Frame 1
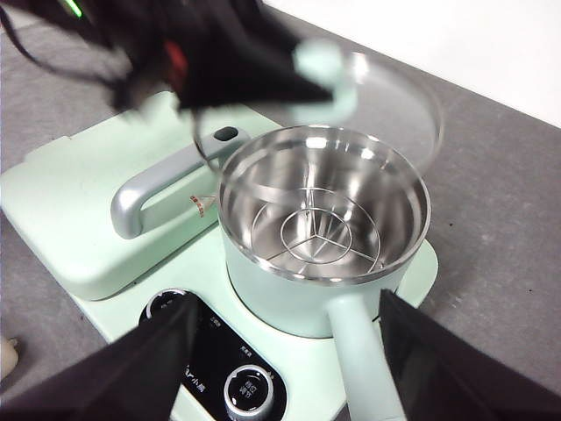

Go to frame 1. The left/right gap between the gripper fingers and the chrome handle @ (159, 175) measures 4.0 in to the left.
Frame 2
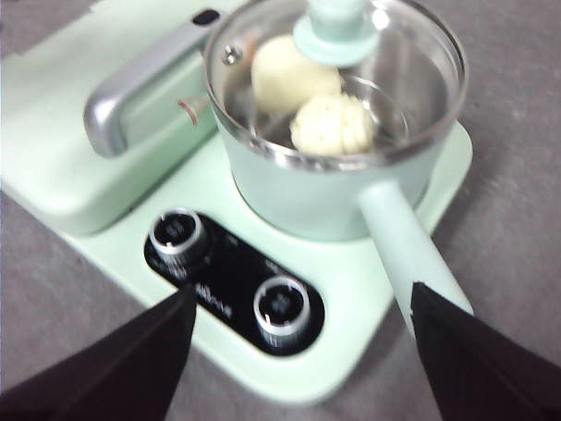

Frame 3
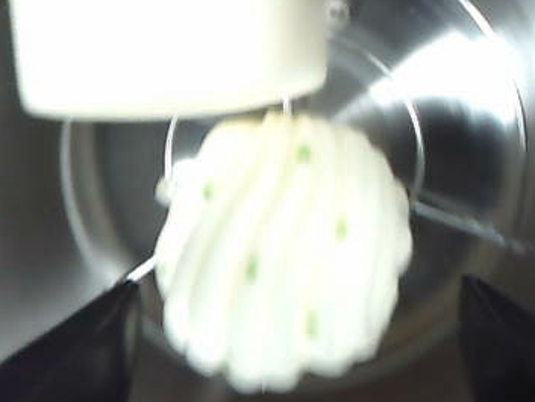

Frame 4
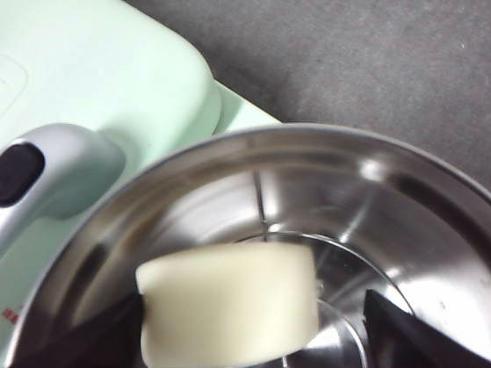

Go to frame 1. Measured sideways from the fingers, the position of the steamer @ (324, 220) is 1.2 in to the right.
